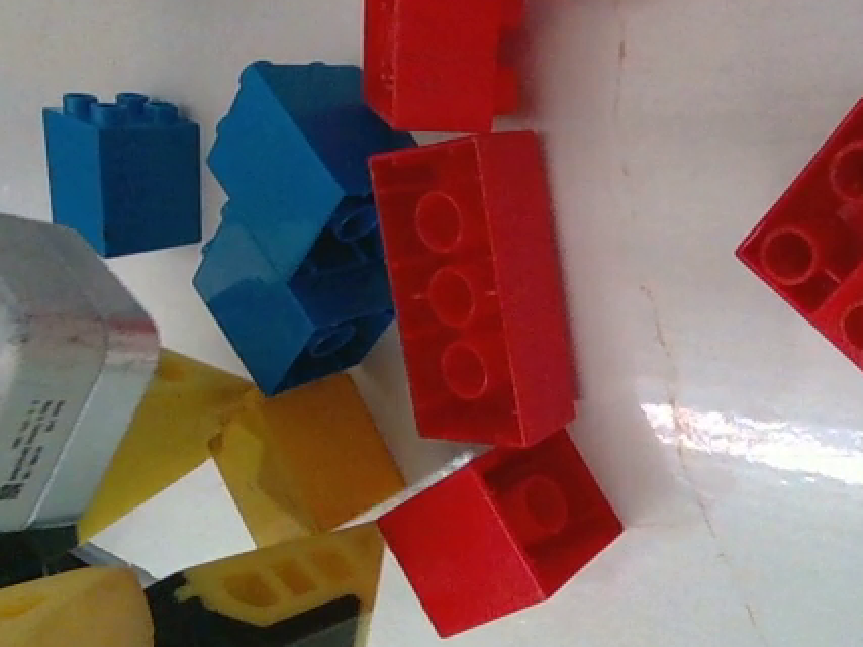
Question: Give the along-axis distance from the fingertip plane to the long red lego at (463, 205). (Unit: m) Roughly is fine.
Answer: 0.08

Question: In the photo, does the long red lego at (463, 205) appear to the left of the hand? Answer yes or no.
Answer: Yes

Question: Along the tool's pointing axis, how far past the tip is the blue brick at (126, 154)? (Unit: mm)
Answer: 153

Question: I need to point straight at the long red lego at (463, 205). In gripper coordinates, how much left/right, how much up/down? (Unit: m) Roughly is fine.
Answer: 0.02 to the left, then 0.02 up

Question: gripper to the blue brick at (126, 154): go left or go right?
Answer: left

